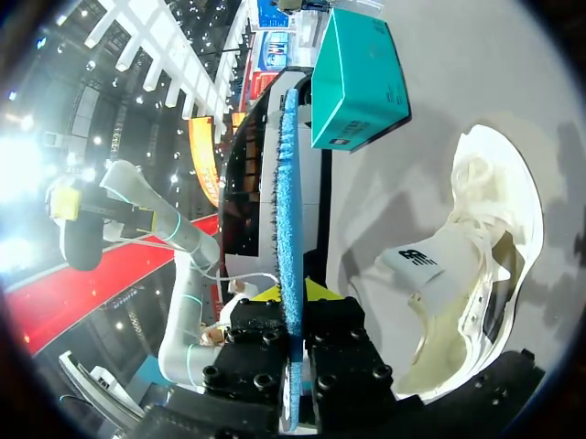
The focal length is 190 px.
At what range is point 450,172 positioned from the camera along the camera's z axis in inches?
8.41

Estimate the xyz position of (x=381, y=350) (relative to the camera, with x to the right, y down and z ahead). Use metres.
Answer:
(0.201, 0.336, 0.343)

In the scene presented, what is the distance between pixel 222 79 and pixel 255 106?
17.886ft

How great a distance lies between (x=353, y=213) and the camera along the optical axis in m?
0.622

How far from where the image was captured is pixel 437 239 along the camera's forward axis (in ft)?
0.362

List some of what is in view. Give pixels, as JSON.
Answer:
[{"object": "shoe", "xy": [467, 275]}, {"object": "insole", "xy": [291, 210]}]

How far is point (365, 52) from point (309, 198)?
7.642 ft

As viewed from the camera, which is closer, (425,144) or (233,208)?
(425,144)

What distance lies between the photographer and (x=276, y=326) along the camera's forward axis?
2.95 inches

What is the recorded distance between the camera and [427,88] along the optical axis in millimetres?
228

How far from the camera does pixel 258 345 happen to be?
6.5cm

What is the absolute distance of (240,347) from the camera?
0.062 meters

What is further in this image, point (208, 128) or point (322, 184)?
point (208, 128)

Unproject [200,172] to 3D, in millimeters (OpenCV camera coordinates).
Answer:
(-3204, -1281, 5819)

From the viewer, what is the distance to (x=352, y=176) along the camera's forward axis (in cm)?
63.6

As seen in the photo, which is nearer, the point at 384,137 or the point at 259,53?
the point at 384,137

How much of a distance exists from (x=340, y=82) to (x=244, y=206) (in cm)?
222.0

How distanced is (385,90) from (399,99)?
0.112 feet
